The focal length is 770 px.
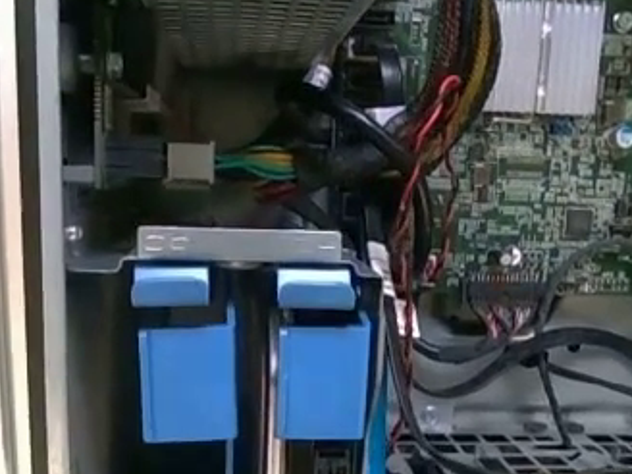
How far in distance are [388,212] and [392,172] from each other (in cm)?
4.4

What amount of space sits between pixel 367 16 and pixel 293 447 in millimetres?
179

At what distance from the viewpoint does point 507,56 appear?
0.30 m

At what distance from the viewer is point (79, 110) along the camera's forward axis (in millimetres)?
173

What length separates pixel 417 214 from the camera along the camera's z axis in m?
0.31

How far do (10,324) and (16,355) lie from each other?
13mm

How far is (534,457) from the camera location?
297 millimetres

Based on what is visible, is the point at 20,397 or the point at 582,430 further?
the point at 582,430

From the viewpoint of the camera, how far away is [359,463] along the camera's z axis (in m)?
0.18

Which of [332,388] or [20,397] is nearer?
[332,388]

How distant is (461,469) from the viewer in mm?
276

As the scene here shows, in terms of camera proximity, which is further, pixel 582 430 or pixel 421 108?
pixel 582 430

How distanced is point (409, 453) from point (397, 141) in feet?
0.40

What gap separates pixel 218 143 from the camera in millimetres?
298

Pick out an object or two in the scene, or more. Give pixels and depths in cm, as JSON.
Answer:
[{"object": "motherboard", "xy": [621, 149], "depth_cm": 31.7}]

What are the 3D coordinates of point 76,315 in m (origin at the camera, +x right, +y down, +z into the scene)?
(-0.051, 0.017, 0.159)

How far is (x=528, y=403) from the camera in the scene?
0.33 metres

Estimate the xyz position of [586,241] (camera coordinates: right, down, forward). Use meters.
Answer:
(0.110, 0.003, 0.319)
